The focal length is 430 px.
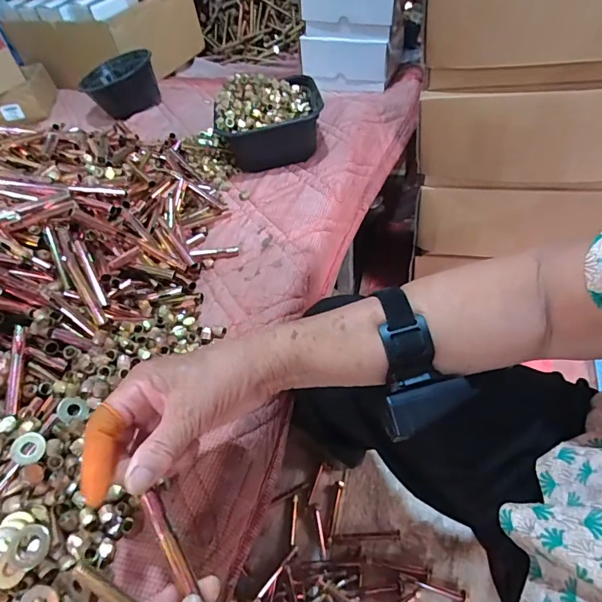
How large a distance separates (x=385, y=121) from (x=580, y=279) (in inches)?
22.37

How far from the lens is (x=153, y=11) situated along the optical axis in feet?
3.102

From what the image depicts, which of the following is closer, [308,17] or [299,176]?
[299,176]

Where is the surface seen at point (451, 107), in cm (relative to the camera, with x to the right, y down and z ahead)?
(24.3, -31.1, 68.7)

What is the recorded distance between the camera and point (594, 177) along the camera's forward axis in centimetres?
69.3

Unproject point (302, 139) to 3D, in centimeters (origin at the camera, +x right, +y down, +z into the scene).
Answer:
(0.3, -24.4, 64.6)

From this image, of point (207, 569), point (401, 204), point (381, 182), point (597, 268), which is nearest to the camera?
point (597, 268)

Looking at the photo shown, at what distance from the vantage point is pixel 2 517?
32.4cm

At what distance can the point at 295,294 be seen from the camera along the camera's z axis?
501 mm

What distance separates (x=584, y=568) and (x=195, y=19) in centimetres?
122.9

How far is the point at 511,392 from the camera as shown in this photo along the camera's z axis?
411 mm

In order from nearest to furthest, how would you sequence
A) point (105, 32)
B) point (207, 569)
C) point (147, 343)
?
1. point (207, 569)
2. point (147, 343)
3. point (105, 32)

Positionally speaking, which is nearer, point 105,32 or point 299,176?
point 299,176

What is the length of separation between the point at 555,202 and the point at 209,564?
0.779 metres

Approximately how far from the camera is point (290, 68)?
0.939m

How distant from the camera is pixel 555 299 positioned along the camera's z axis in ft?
1.013

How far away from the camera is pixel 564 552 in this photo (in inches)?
10.64

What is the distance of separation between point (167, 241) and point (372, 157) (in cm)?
39.3

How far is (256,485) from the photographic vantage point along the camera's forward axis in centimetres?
42.2

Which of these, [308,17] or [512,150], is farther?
[308,17]

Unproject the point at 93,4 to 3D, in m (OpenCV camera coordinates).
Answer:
(-0.423, -0.603, 0.868)

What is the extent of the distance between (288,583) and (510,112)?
82.2 centimetres

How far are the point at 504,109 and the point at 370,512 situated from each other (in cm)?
70.9
